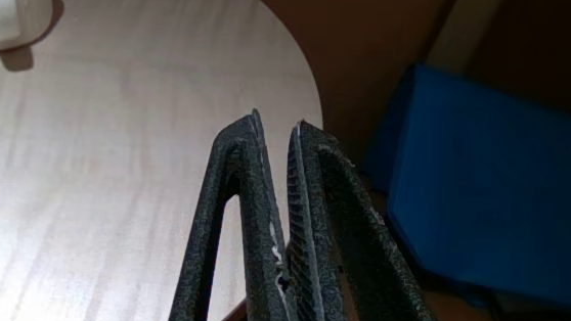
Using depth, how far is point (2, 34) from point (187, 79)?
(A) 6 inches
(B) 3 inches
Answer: A
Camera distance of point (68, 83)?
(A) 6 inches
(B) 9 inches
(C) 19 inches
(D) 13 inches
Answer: C
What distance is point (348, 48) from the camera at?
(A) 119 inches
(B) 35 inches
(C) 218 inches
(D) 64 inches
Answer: B
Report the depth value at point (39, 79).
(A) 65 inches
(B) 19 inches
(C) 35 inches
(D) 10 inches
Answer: B
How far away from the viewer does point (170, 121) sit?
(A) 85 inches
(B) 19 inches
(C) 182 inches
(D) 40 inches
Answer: B
